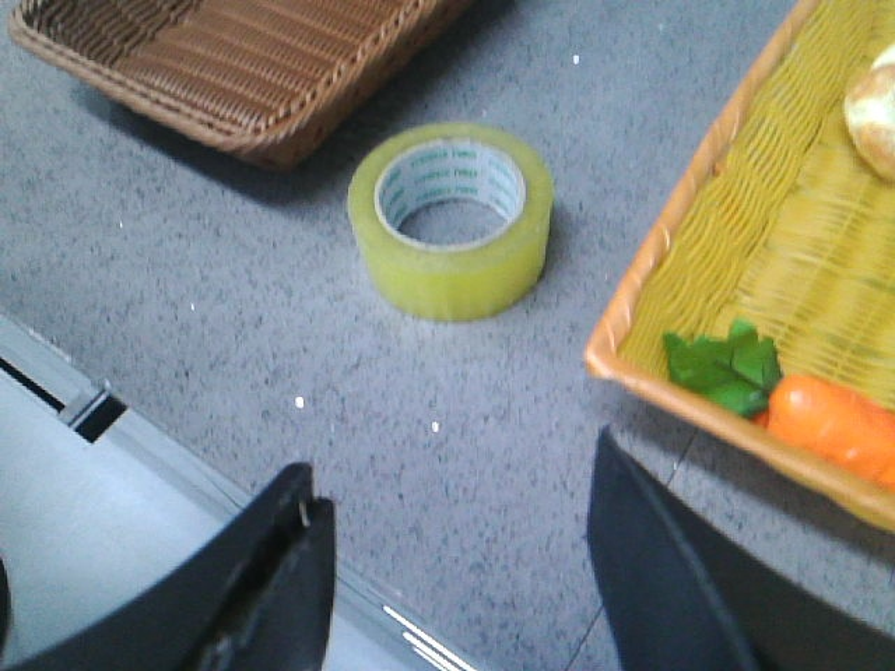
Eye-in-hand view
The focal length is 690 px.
does the gripper need to shift right to line up with the orange carrot at (818, 415)
(Y/N)
Y
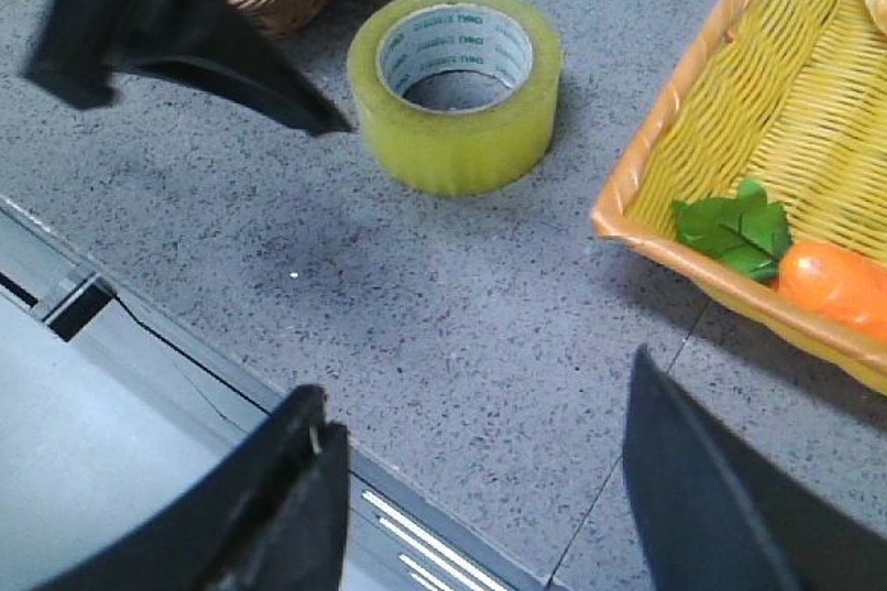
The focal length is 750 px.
does the gripper need to shift right to line up with the orange carrot
(Y/N)
Y
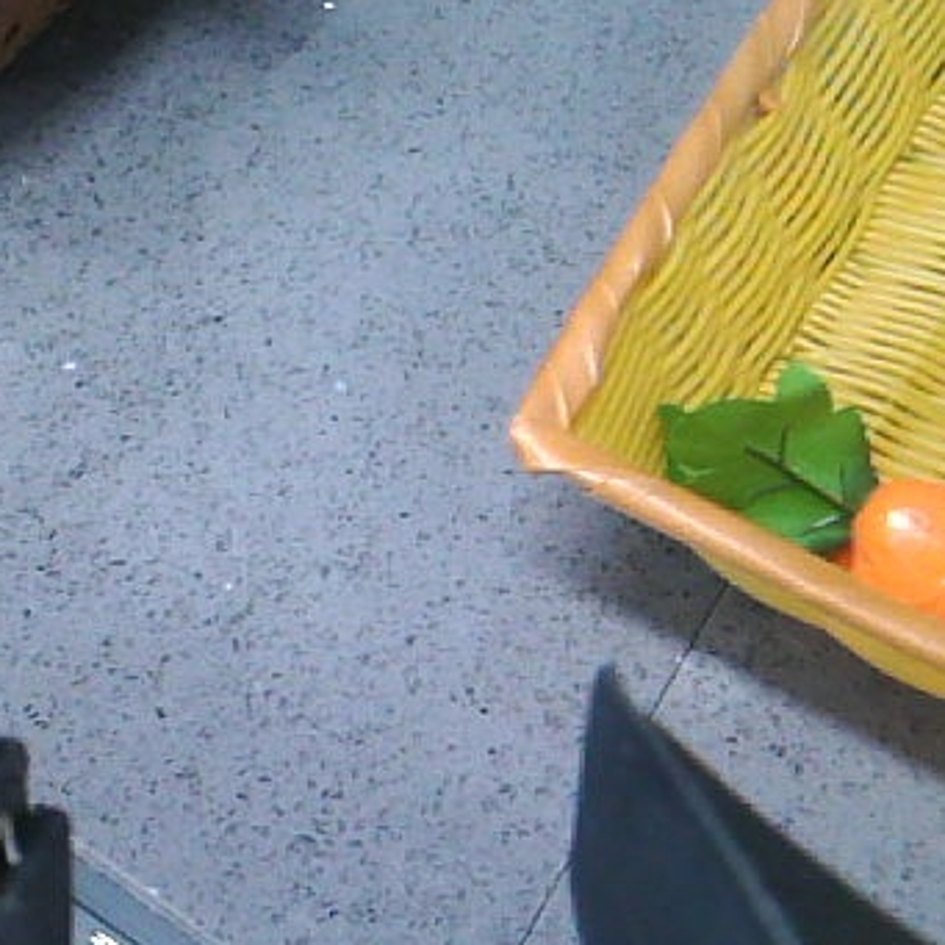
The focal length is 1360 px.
does the gripper need to shift right to line up with the orange carrot at (938, 547)
(Y/N)
Y
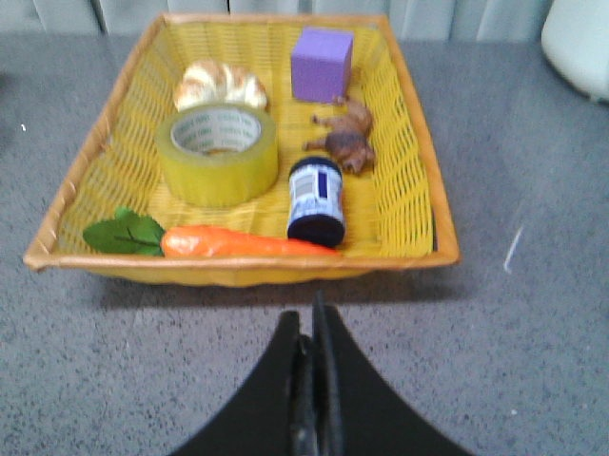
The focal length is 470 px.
does the gripper need to shift right to line up with the purple block
(Y/N)
Y
